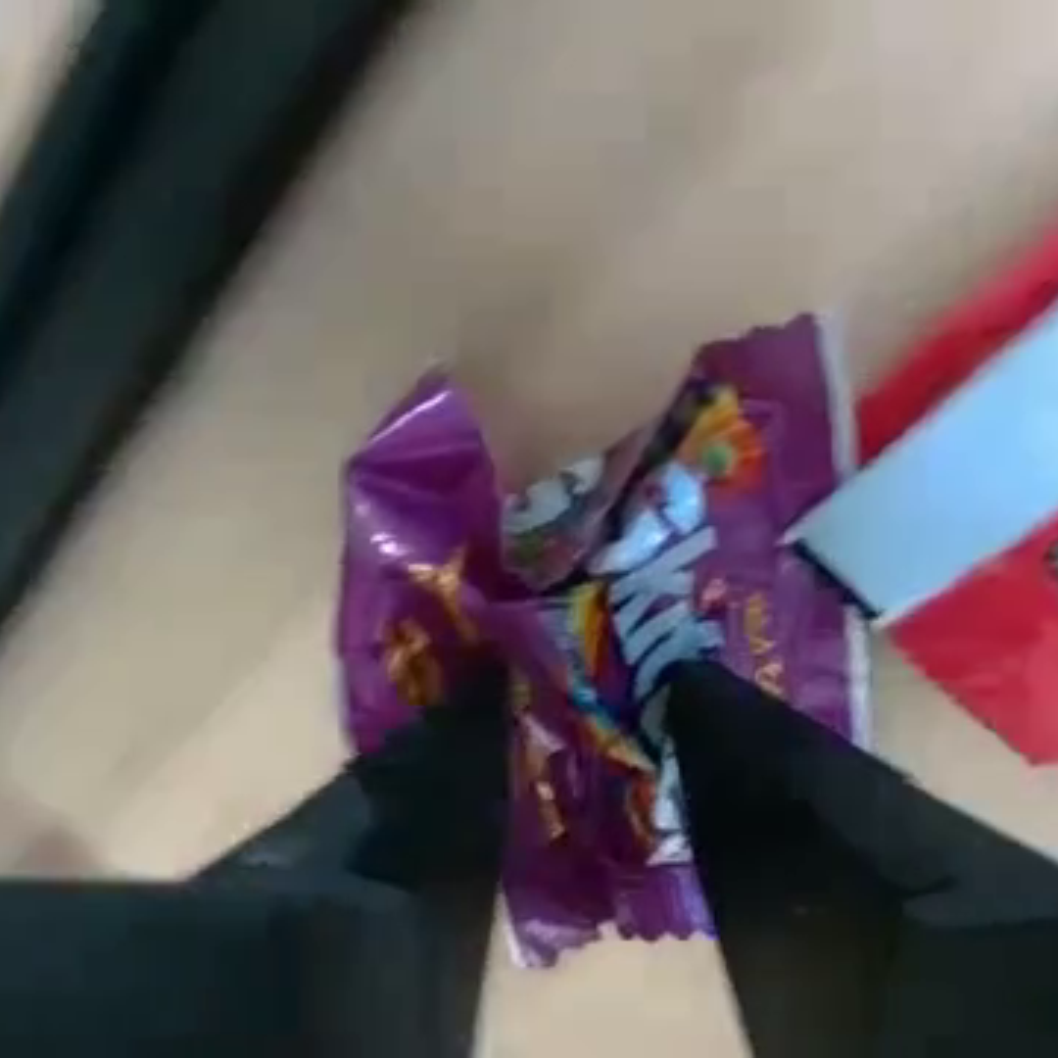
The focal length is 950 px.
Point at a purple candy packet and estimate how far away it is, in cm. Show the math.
Location: (609, 574)
Edges: (348, 693), (850, 613)
Span in pixels = √((850 - 348)² + (693 - 613)²) = 508 px
True span ≈ 5.3 cm
Depth = focal length · true span / span in pixels = 950 · 5.3 / 508 = 9.9 cm
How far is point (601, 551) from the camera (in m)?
0.091
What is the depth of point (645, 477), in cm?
9.1
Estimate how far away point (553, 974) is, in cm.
14.7
